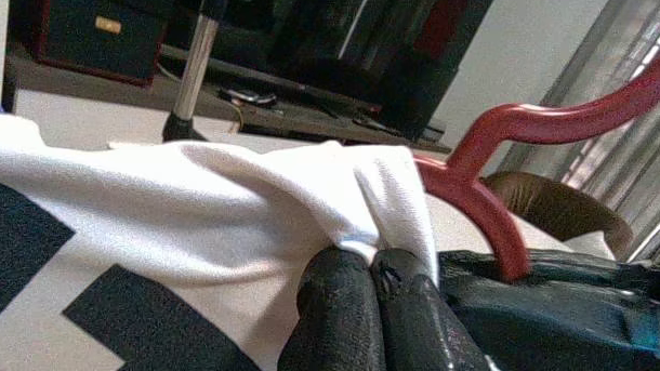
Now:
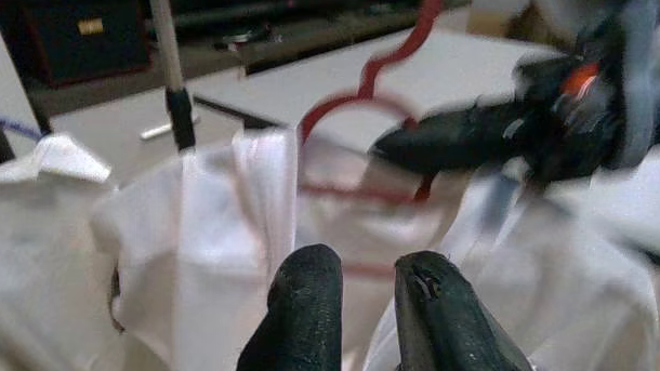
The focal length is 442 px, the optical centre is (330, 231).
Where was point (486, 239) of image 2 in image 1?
out of view
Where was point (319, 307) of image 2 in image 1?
on the gripper
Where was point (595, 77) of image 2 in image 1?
out of view
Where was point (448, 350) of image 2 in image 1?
on the gripper
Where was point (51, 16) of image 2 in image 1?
out of view
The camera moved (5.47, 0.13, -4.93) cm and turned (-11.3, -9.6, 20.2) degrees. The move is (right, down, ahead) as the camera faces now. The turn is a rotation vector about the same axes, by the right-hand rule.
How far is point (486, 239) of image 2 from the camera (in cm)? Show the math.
In image 1: out of view, so can't triangulate
Depth by eye ~ 24.8 cm
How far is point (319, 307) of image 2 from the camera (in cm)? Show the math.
In image 1: it moves with the camera, so can't triangulate
Depth by eye ~ 7.3 cm
